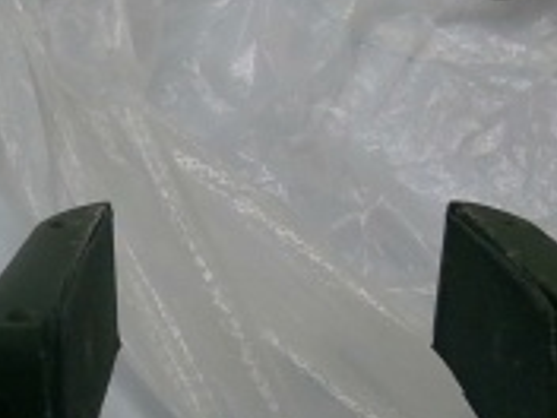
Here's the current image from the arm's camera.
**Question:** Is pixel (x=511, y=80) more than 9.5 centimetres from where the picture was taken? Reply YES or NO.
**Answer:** YES

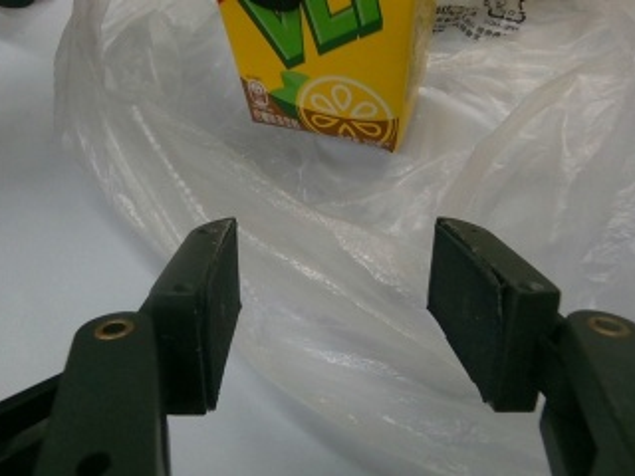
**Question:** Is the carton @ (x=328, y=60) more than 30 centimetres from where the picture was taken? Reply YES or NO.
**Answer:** NO

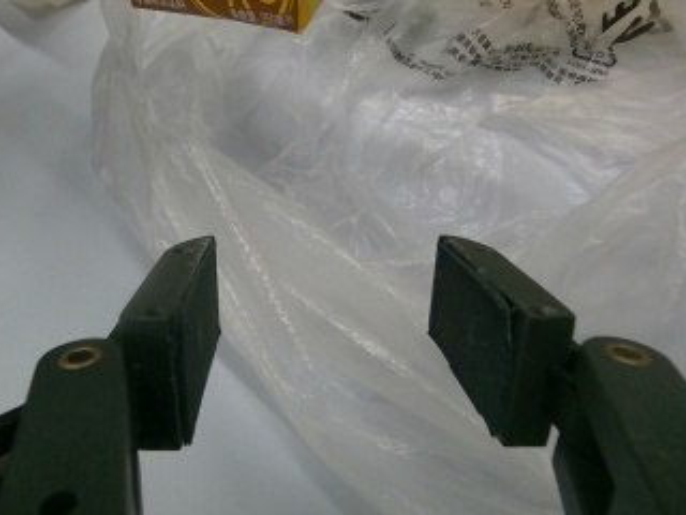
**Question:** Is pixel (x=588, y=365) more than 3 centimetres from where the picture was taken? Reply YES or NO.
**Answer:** YES

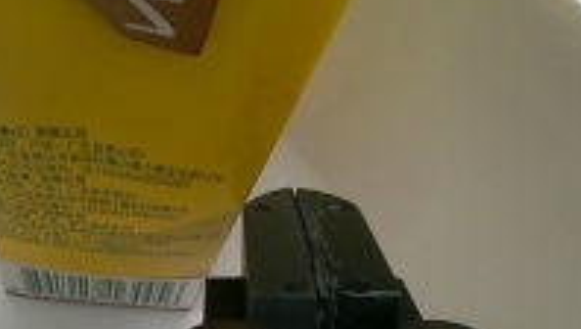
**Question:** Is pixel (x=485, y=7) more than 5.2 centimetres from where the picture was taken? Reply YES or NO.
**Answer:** YES

